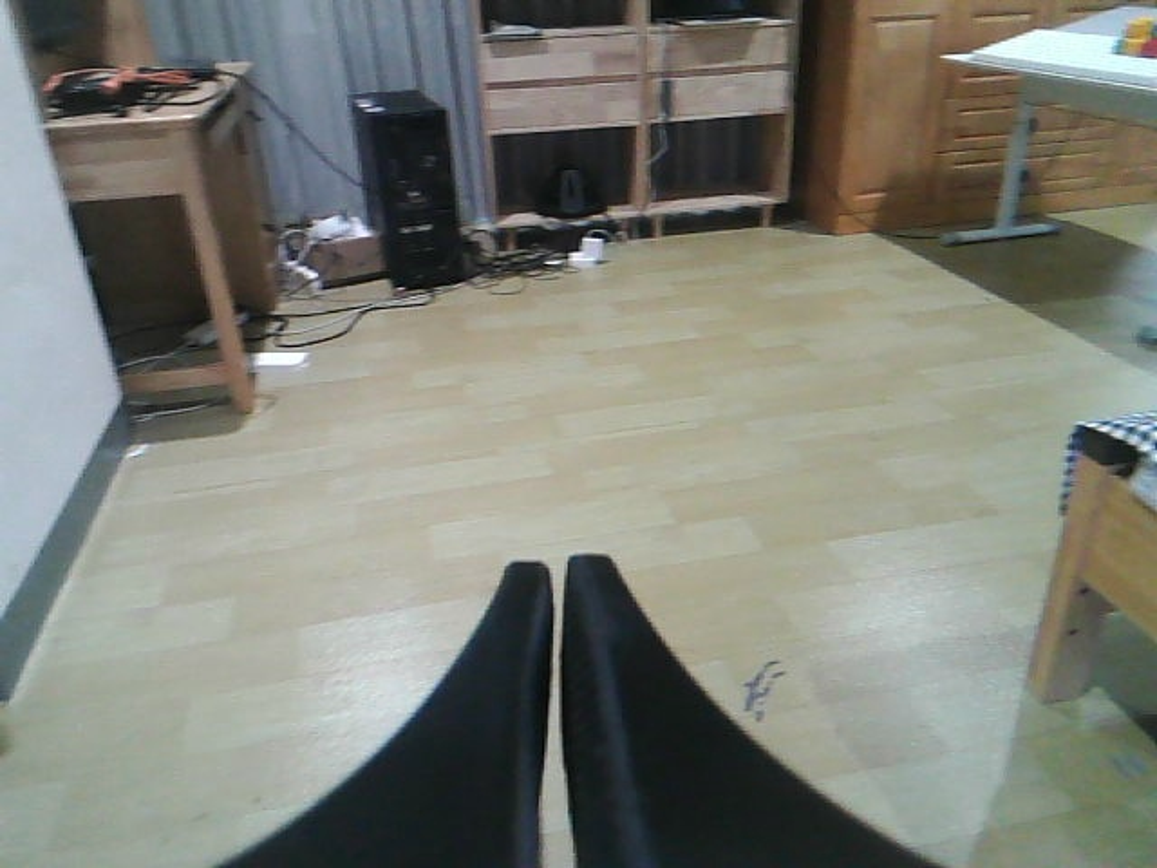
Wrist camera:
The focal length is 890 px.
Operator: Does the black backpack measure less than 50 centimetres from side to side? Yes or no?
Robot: Yes
